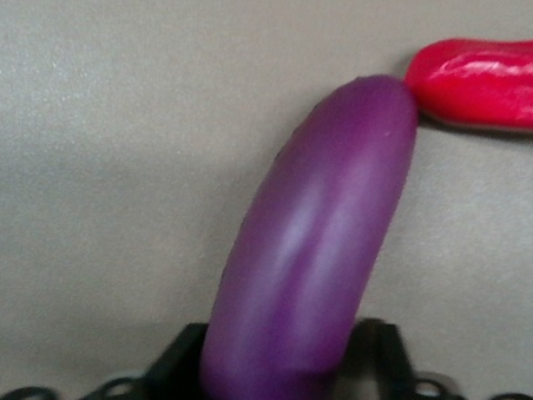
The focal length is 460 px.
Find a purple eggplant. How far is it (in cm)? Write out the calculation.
Position in the image: (315, 223)
Endpoints: (231, 253), (361, 293)
Span in the image = √((361 - 231)² + (293 - 253)²) = 136 px
Actual span ≈ 3.6 cm
Distance = focal length × actual span / span in the image = 460 × 3.6 / 136 = 12.2 cm
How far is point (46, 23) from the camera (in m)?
0.150
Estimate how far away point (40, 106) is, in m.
0.149
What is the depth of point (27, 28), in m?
0.150
